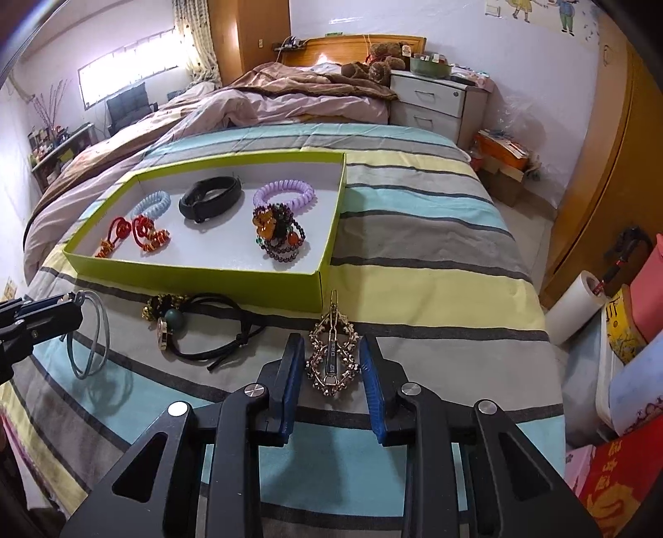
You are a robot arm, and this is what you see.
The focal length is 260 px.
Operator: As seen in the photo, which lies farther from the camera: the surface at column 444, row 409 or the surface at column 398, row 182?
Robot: the surface at column 398, row 182
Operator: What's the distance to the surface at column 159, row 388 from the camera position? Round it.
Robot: 11 cm
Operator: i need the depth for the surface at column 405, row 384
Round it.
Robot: 8 cm
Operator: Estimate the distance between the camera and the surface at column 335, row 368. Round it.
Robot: 12 cm
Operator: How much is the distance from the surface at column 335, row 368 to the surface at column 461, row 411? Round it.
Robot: 7 cm
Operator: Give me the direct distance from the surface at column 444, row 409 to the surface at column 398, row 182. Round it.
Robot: 22 cm
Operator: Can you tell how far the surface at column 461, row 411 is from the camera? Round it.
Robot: 7 cm
